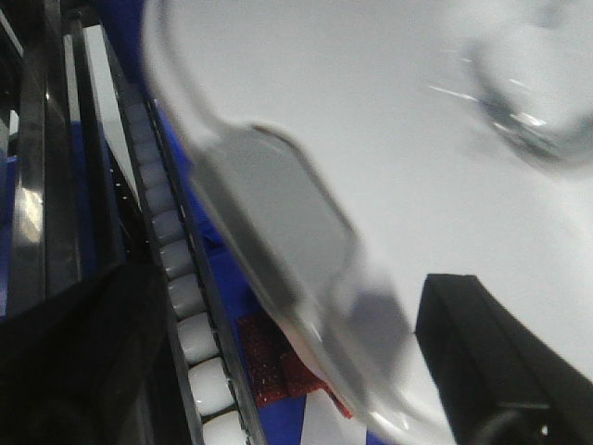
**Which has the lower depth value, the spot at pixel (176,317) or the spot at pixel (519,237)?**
The spot at pixel (519,237).

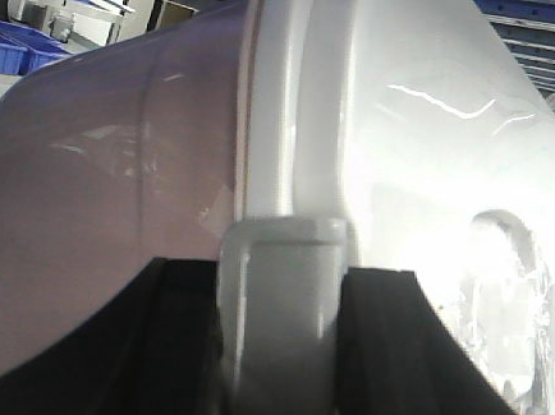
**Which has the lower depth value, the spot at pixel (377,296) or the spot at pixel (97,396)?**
The spot at pixel (97,396).

